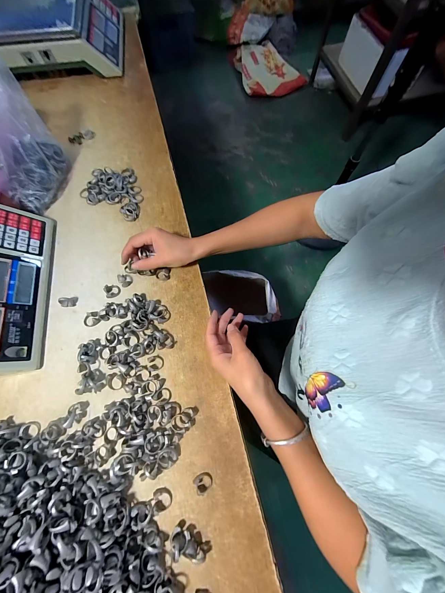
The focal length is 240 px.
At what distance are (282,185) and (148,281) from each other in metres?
1.530

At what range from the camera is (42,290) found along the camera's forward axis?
0.408 m

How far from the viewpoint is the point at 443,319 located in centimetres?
16.1

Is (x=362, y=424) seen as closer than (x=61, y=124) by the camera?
Yes

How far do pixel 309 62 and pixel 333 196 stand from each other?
2.400 metres

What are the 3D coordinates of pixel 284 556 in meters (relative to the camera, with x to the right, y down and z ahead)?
(0.227, 0.955, 0.879)

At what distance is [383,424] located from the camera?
186mm

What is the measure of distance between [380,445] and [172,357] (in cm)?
28.0

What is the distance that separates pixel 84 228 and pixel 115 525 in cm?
46.5

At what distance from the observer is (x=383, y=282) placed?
0.718 feet

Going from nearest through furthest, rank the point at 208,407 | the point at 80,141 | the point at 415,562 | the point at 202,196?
the point at 415,562, the point at 208,407, the point at 80,141, the point at 202,196

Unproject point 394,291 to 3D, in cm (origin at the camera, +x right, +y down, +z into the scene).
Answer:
(15.1, -0.4, 21.1)

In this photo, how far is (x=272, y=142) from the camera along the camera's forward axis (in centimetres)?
163.4

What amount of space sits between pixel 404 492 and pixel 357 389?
0.242ft

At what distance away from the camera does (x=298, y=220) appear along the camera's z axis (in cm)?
41.1

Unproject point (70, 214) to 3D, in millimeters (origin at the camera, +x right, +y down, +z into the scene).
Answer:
(-302, -163, 476)

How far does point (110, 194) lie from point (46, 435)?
425 millimetres

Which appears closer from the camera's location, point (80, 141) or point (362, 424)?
point (362, 424)

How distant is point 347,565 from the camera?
0.815ft

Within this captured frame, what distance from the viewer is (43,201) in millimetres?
469

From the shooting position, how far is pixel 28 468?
0.309 metres

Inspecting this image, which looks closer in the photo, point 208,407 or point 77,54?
point 208,407

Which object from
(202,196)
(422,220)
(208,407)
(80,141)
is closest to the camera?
(422,220)
